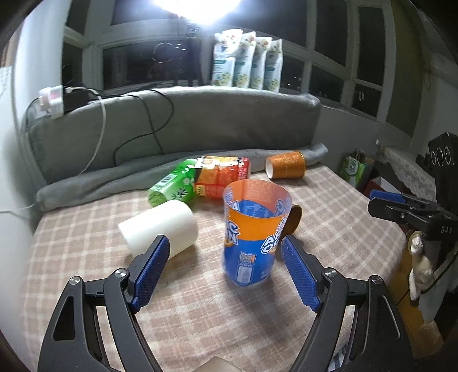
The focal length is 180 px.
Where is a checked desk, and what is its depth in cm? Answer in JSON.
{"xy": [329, 206], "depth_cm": 34.5}
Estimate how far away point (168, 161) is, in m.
0.371
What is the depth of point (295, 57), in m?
1.028
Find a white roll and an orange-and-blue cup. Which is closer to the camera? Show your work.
White roll: at (160, 226), depth: about 19.6 cm
Orange-and-blue cup: at (255, 232), depth: about 14.3 cm
Compare the depths: 14.3 < 19.6
Closer: orange-and-blue cup
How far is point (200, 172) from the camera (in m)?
0.302
